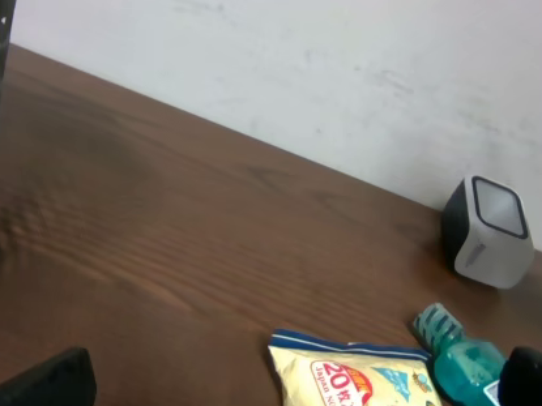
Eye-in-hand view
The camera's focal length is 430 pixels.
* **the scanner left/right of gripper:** Right.
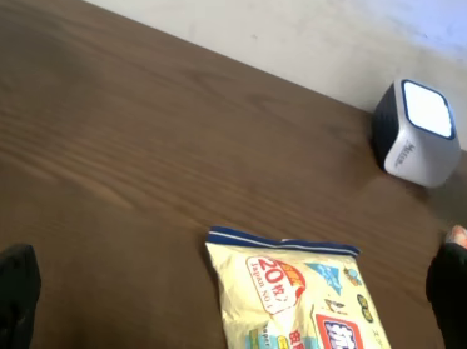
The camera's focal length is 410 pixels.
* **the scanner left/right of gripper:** Right.
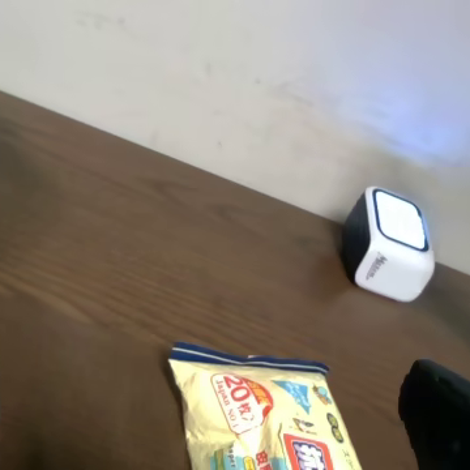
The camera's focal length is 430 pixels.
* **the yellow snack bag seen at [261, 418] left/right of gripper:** Right.
